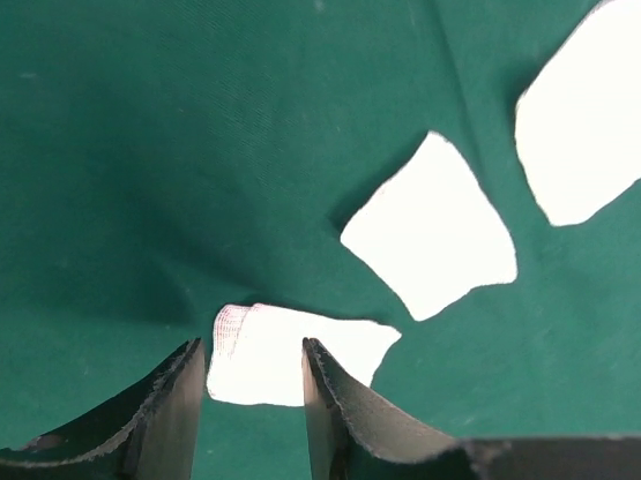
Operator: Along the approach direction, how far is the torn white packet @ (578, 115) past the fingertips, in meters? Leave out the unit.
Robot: 0.060
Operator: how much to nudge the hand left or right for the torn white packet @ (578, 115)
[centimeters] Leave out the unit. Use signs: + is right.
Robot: 11.2
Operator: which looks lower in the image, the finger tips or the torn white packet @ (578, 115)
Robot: the finger tips
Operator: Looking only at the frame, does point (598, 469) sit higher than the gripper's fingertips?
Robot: no
